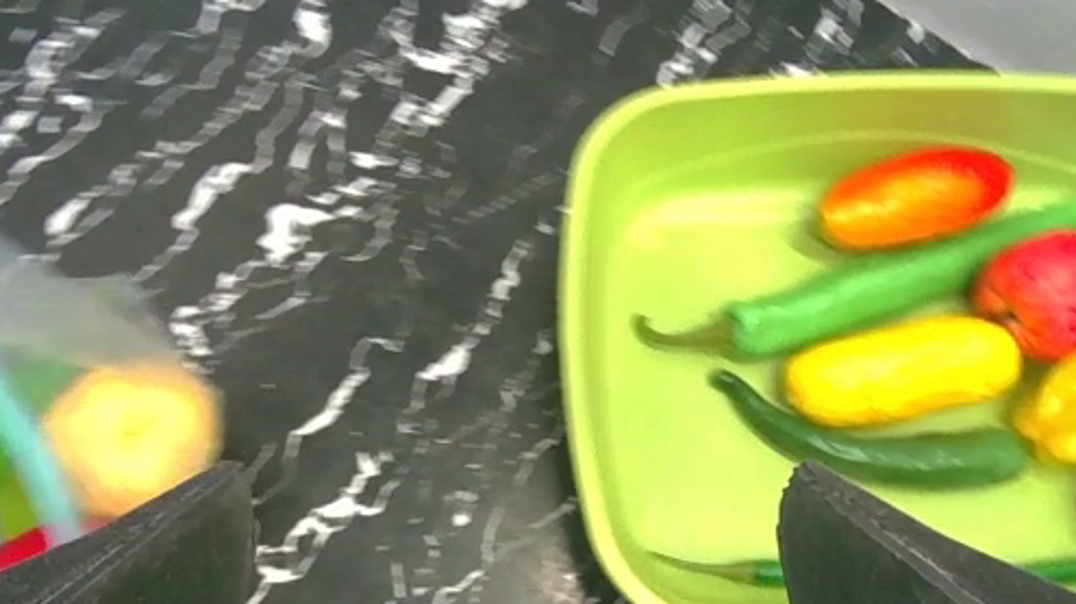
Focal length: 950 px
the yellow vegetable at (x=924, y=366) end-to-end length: 11.9 centimetres.
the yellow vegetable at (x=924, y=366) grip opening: 4.6 centimetres.
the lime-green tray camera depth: 52.6 centimetres.
